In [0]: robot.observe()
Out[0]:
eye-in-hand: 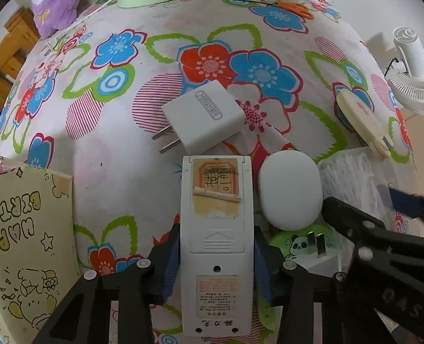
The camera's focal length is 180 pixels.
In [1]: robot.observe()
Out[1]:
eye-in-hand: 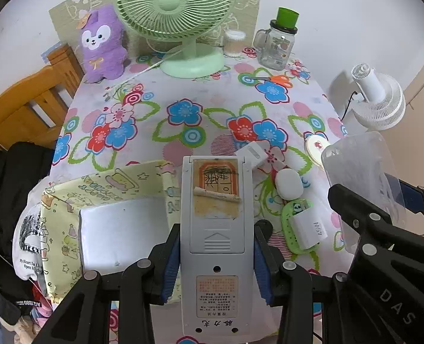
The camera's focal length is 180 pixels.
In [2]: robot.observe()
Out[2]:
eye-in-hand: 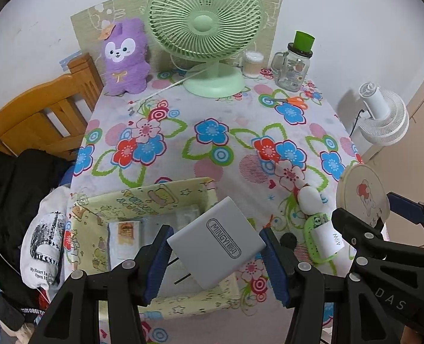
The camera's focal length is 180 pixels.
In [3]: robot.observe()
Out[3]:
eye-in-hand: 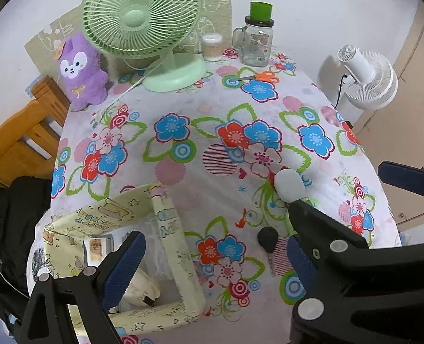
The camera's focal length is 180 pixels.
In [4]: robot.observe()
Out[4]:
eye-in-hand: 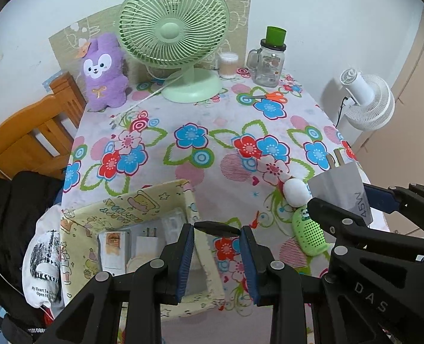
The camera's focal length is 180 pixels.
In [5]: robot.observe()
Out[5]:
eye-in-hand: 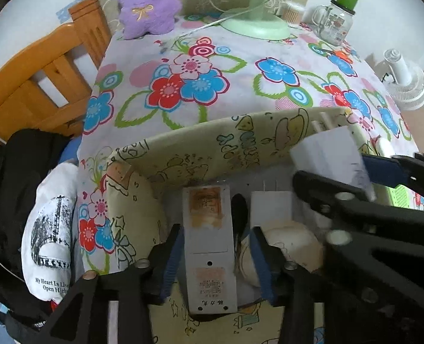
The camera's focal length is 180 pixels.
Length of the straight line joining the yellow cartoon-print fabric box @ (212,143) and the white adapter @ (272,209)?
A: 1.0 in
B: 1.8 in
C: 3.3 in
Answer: C
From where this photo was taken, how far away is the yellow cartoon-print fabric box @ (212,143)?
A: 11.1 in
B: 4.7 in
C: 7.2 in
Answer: B
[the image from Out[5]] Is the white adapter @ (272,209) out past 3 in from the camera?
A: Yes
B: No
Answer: A
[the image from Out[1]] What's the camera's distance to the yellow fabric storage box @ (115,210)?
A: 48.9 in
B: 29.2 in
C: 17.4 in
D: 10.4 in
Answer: D
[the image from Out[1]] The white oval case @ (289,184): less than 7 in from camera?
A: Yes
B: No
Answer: B
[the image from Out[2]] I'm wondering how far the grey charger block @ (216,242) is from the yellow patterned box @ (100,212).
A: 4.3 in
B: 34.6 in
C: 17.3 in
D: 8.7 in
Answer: D
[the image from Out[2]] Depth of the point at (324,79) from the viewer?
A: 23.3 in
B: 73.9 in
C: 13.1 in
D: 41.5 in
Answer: A
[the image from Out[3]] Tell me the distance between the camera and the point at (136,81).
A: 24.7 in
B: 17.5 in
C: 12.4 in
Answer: B
